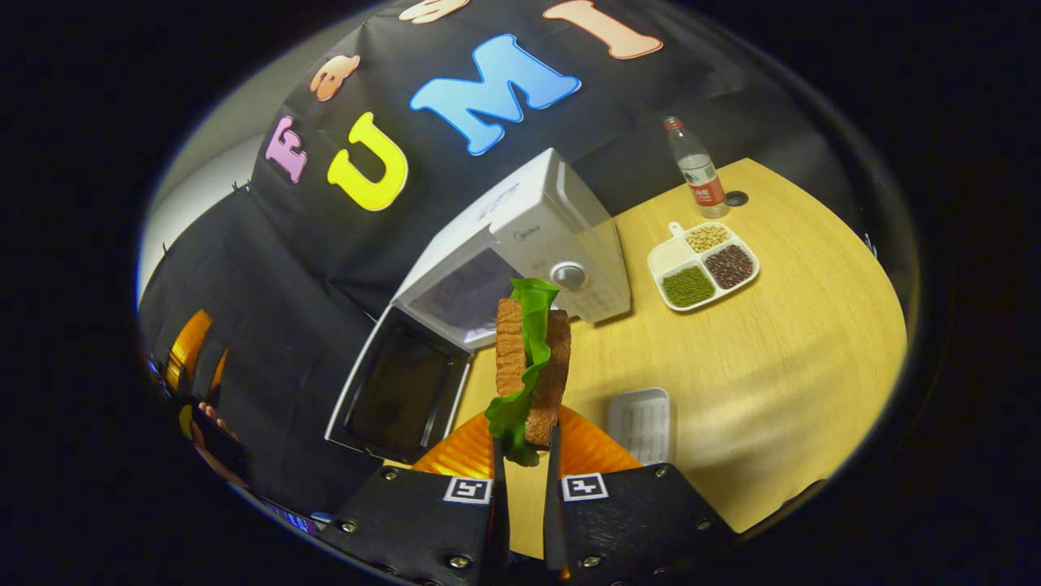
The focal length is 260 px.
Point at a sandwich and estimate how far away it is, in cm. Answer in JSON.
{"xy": [533, 330], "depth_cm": 12.0}
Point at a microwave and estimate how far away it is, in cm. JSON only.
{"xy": [533, 230], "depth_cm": 29.0}
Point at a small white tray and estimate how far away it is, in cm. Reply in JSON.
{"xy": [692, 259], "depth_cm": 34.5}
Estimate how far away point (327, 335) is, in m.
0.837
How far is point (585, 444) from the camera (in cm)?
9.2
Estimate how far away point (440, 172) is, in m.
0.574
